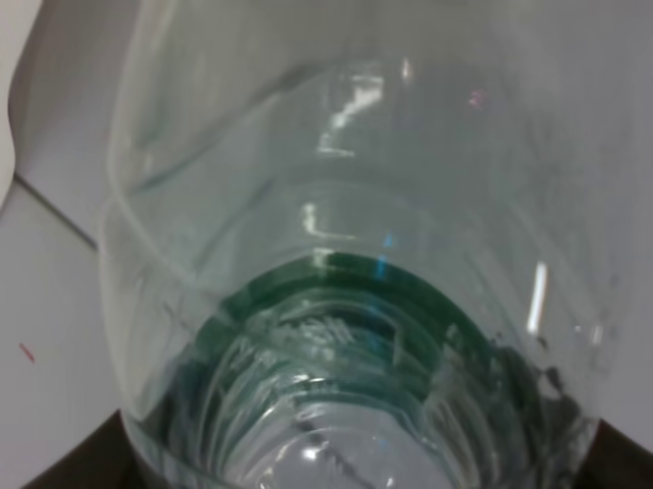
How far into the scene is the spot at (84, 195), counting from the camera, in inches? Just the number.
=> 12.5
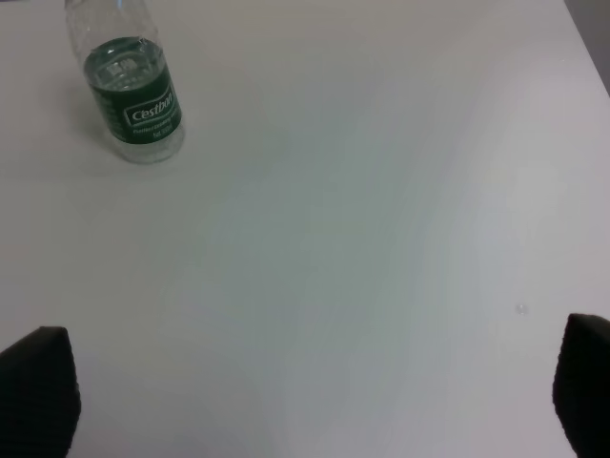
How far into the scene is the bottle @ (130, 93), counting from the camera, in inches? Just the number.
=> 16.0
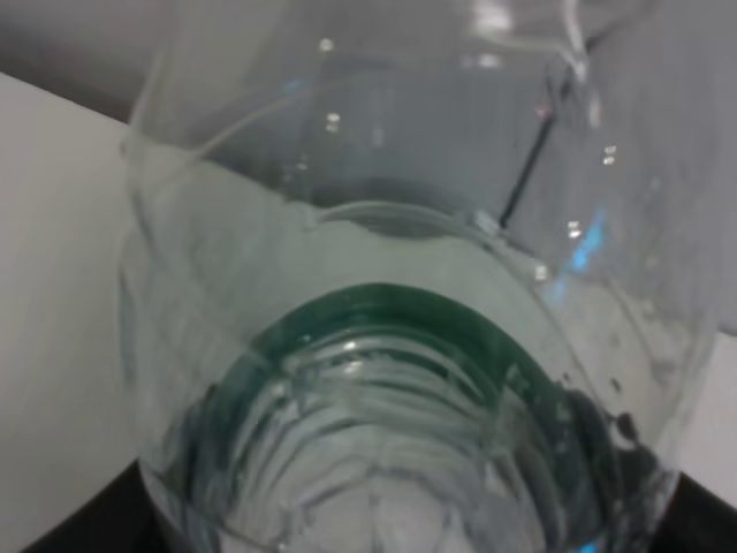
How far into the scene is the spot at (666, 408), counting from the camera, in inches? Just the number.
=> 12.6
